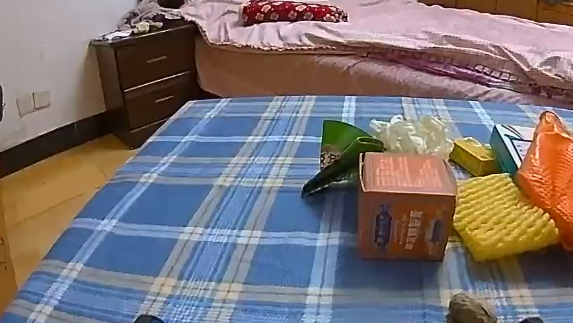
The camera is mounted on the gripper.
[request] will need to grip the orange box, how wide is it
No need to be exact. Tell me briefly.
[reply] Something like 5 centimeters.
[request] How far is the dark nightstand seen at (147,70) to the orange box seen at (408,196)? No need to be exact. Tell me briefly.
[reply] About 177 centimeters.
